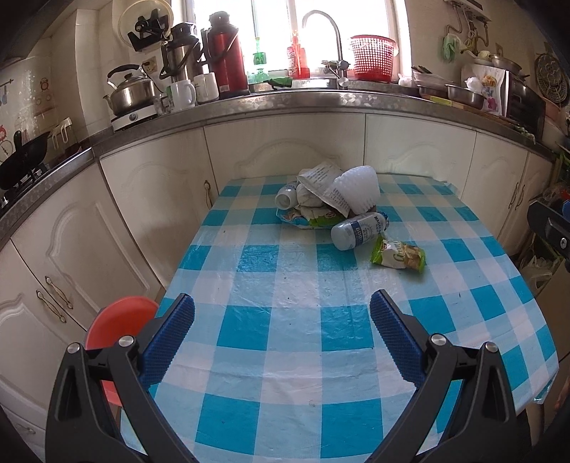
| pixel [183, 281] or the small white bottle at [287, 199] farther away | The small white bottle at [287, 199]. |
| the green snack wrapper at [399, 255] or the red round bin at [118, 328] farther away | The red round bin. |
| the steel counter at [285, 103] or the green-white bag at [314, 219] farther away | The steel counter. |
